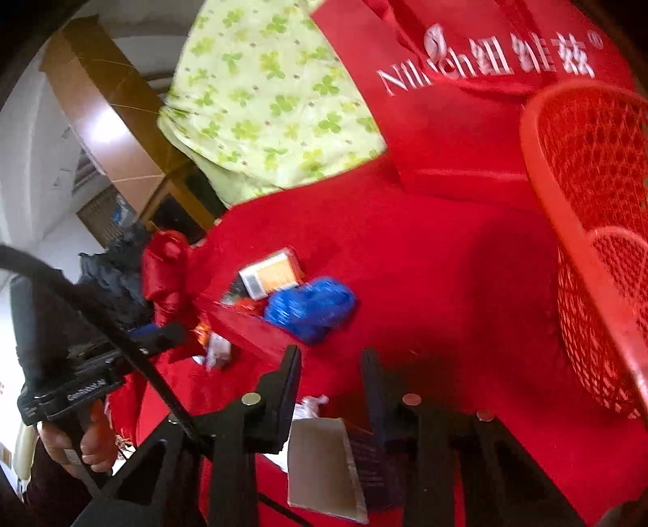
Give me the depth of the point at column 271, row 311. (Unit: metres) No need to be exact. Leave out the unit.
0.26

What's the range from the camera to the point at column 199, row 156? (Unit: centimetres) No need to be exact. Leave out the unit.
98

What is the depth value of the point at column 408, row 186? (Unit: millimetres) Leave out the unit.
352

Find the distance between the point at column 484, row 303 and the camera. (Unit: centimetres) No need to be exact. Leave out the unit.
19

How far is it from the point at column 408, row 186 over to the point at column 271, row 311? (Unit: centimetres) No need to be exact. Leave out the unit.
28

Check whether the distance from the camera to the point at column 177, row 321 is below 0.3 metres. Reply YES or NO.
YES

